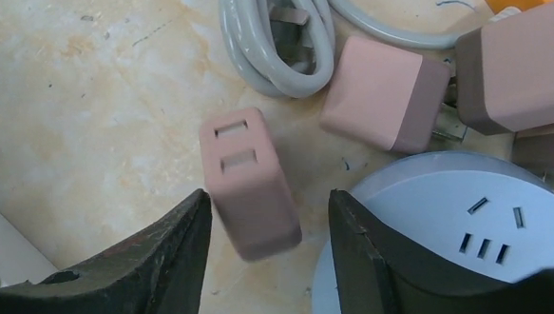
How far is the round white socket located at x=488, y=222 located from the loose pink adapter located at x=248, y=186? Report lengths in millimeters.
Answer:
82 millimetres
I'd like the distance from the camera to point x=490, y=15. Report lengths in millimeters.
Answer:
189 millimetres
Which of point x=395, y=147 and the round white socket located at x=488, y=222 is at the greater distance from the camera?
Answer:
point x=395, y=147
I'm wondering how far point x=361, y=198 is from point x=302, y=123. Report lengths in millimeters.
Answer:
54 millimetres
